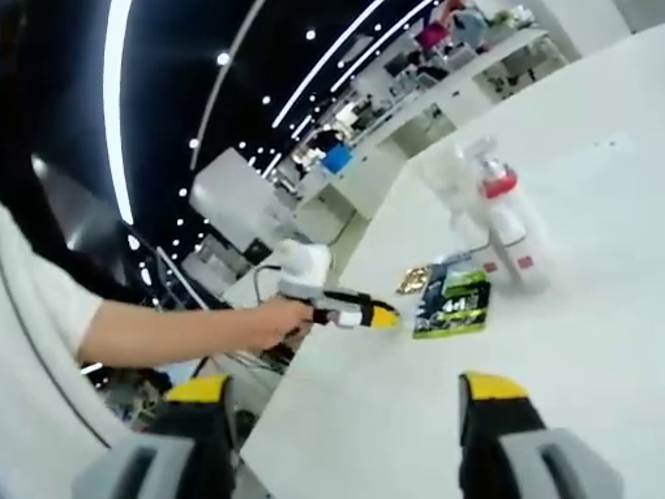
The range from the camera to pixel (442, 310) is 35 centimetres.
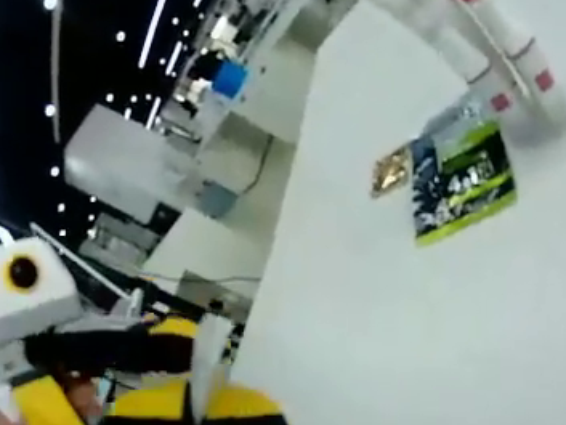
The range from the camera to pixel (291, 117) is 291 centimetres.
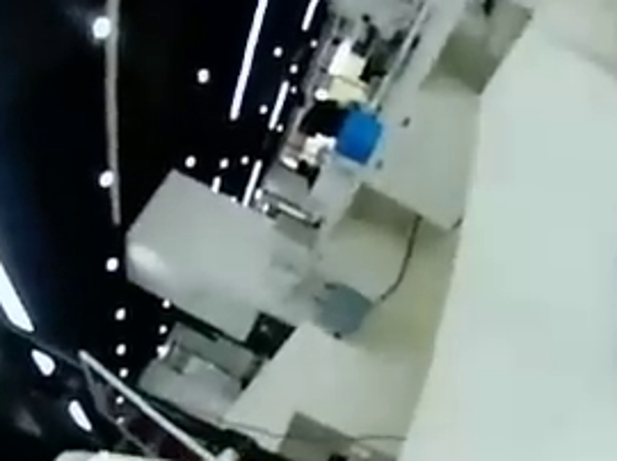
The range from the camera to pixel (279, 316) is 426 centimetres.
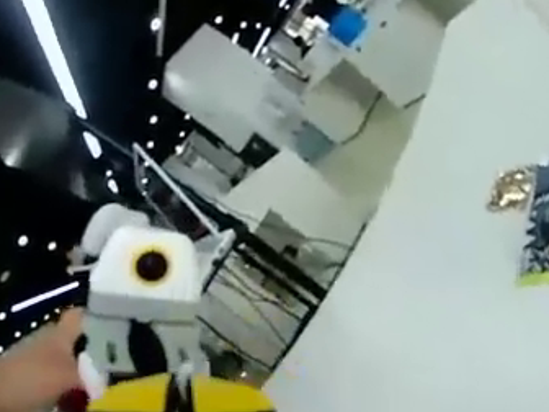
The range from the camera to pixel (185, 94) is 427 centimetres.
